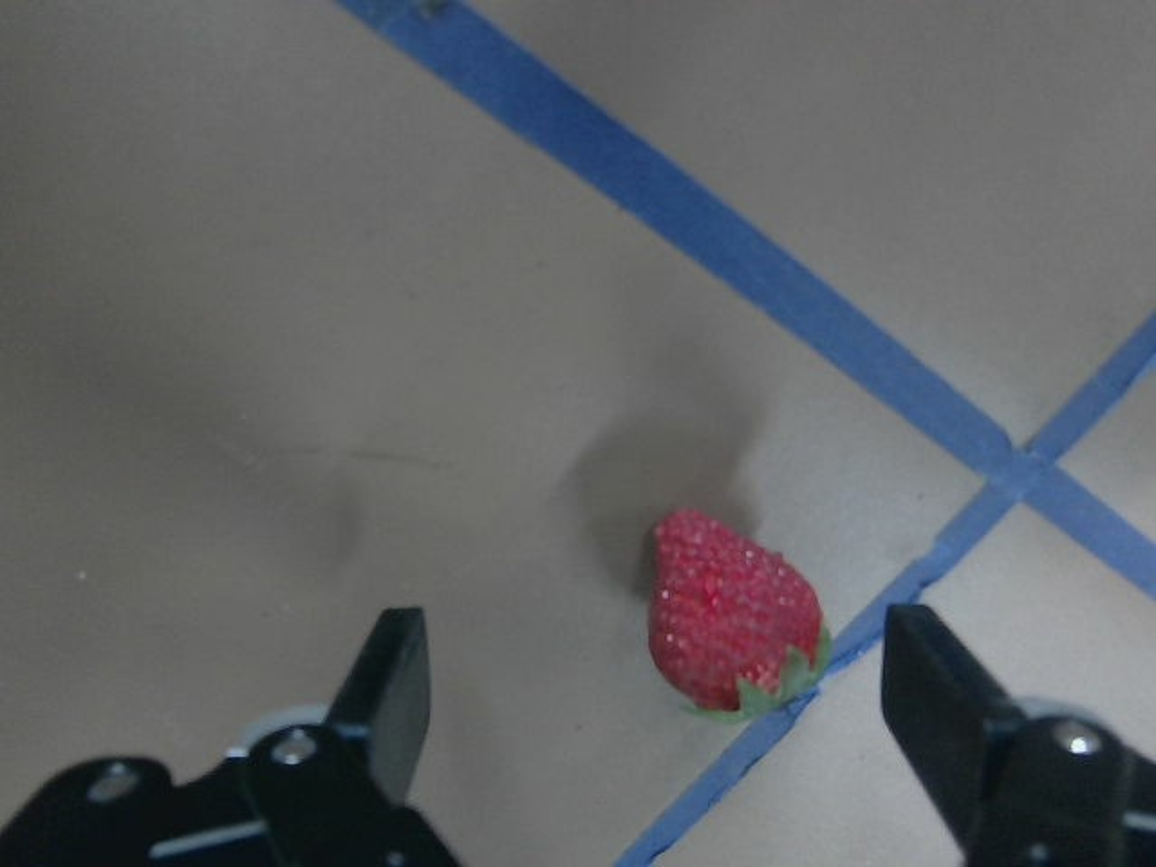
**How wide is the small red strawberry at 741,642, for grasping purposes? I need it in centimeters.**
approximately 3.5 centimeters

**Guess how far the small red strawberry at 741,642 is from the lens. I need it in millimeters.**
approximately 143 millimeters

